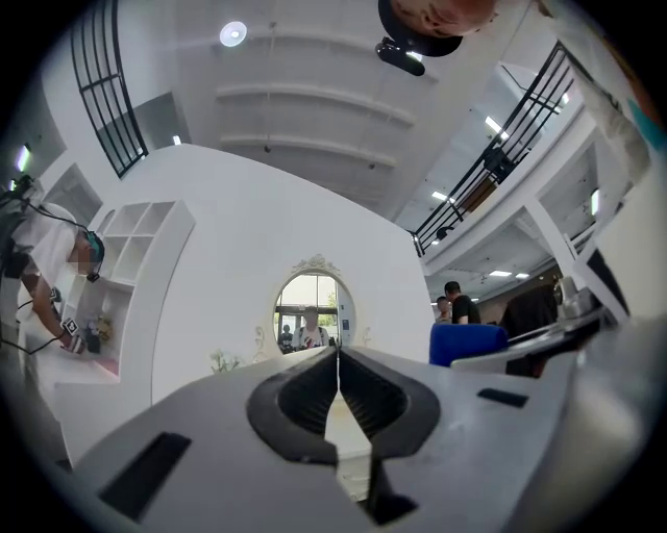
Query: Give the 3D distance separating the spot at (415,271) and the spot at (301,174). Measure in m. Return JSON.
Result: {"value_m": 4.75}
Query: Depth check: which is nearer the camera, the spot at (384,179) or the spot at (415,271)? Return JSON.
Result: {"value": "spot at (415,271)"}
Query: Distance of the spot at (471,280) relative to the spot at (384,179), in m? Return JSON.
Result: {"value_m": 4.26}
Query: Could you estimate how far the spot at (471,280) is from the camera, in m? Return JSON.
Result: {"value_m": 3.93}
